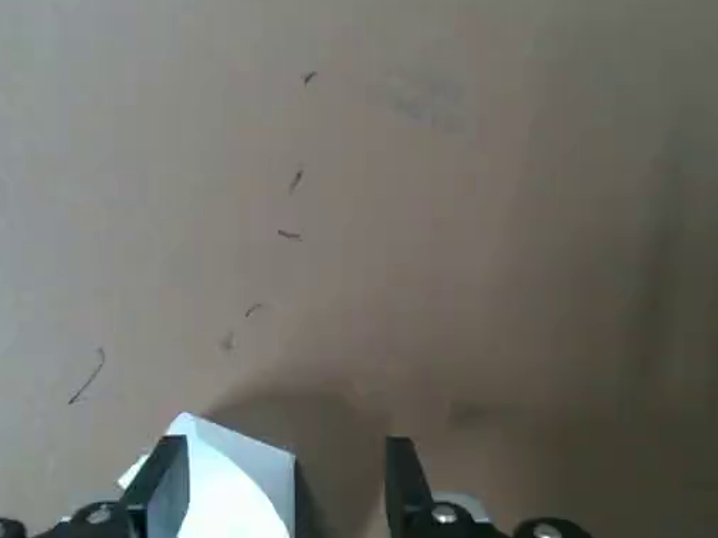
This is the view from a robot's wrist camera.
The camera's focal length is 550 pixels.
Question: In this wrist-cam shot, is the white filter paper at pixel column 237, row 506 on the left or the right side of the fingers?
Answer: left

